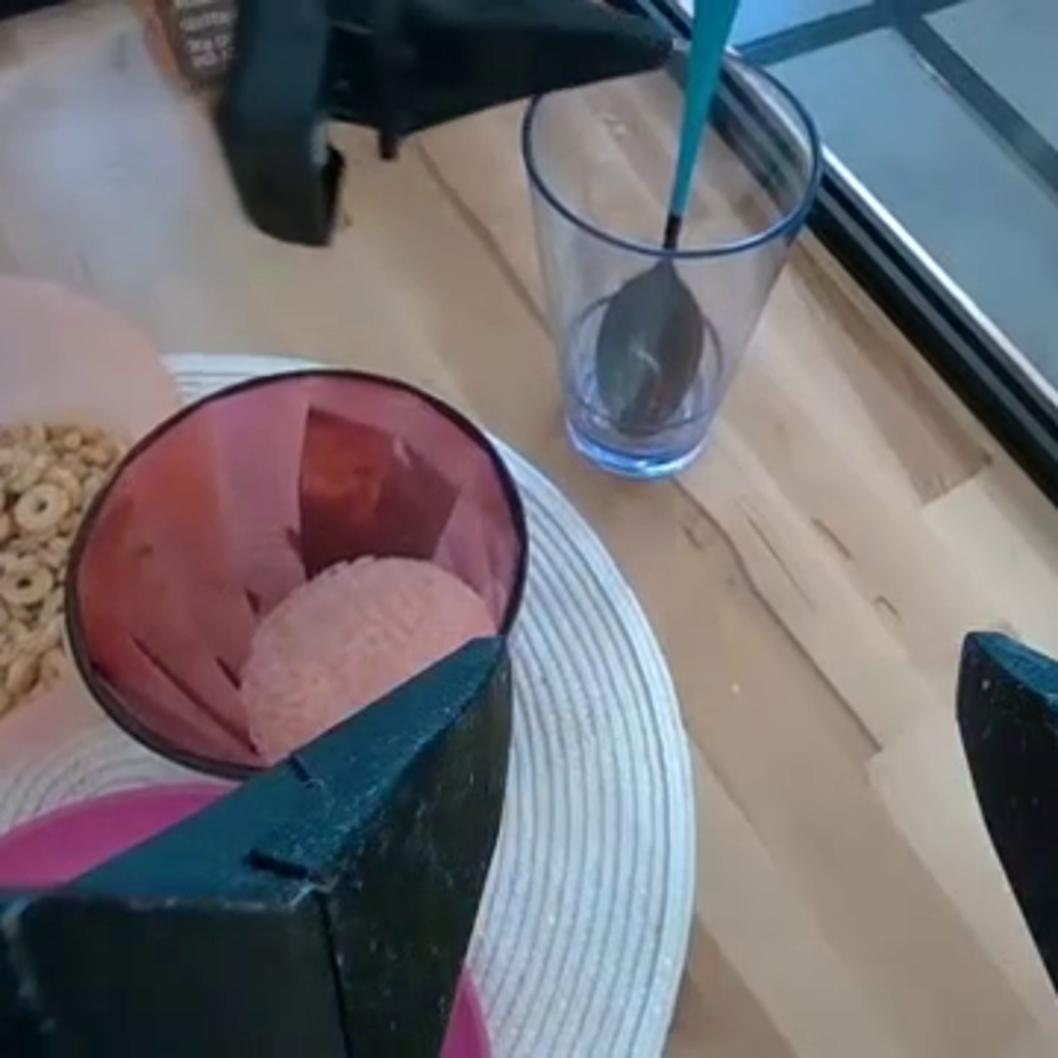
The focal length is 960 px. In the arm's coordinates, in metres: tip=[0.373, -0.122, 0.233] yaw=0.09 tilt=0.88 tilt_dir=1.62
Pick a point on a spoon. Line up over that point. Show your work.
Spoon: at (650, 339)
Where the gripper would land: (672, 937)
Error right in the picture ≈ -0.011 m
Error up in the picture ≈ 0.157 m
Picture right, in the arm's axes = (cos(yaw), sin(yaw)) = (cos(0.09), sin(0.09)) = (0.996, 0.090)
Picture up, in the arm's axes = (-sin(yaw), cos(yaw)) = (-0.090, 0.996)
Move = error right × picture right + error up × picture up = -0.011 × (0.996, 0.090) + 0.157 × (-0.090, 0.996) = (-0.025, 0.155) m
Goal = tip + move = (0.373, -0.122) + (-0.025, 0.155) = (0.348, 0.033) m
Distance to move = √((-0.025)² + 0.155²) = 0.157 m
Lined up before the move (within 0.02 m)? 0.157 ≥ 0.02, so no
